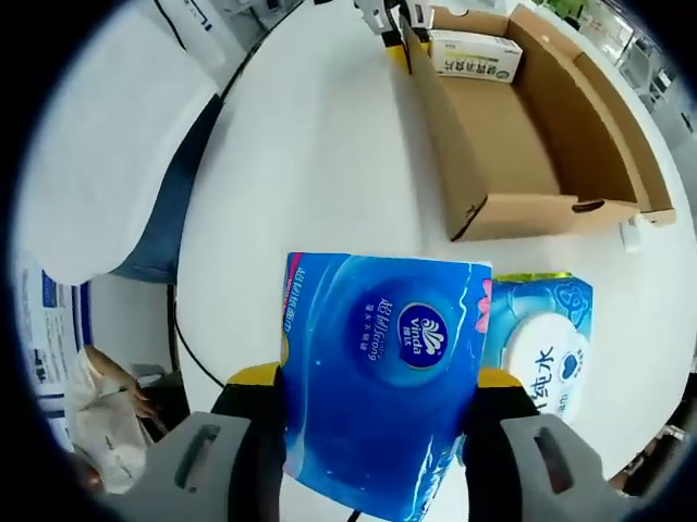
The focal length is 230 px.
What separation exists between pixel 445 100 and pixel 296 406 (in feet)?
0.584

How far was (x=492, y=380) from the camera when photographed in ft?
0.254

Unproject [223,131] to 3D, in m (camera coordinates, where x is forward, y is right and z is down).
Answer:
(0.239, -0.198, -0.191)

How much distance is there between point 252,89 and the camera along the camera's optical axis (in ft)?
0.812

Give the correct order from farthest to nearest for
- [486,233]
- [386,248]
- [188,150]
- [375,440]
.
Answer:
[188,150] > [386,248] > [486,233] > [375,440]

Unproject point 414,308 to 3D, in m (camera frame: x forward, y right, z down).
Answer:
(0.071, 0.016, 0.014)

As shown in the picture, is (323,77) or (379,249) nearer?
(379,249)

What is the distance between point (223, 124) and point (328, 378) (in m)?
0.356

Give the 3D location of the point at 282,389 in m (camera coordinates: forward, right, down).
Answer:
(0.079, -0.033, 0.051)

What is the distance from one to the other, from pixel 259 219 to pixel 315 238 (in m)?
0.065

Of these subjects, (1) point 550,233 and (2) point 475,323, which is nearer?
(2) point 475,323

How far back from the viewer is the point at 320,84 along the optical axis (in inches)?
8.85

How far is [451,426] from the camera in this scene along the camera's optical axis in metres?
0.065

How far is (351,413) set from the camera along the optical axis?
0.070 m

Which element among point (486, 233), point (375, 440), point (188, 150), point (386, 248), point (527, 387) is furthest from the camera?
point (188, 150)

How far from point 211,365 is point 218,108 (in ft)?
1.203

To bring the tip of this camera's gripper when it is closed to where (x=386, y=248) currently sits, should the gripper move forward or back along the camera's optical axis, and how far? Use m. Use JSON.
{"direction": "forward", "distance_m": 0.055}

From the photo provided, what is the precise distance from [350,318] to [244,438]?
53 millimetres

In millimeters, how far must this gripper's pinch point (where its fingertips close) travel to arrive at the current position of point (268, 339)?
114

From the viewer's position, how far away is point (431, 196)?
0.183 m

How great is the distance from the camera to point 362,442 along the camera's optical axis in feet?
0.225

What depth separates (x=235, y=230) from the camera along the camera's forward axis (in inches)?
8.19

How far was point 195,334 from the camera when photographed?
0.201 meters

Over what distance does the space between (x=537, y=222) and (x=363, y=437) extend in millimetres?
160

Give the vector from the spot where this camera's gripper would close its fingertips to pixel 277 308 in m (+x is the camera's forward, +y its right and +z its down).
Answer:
(0.062, -0.087, -0.018)

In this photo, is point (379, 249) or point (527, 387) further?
point (379, 249)

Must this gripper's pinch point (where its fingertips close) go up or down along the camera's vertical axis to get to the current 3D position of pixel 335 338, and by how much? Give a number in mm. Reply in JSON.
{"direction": "up", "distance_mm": 31}
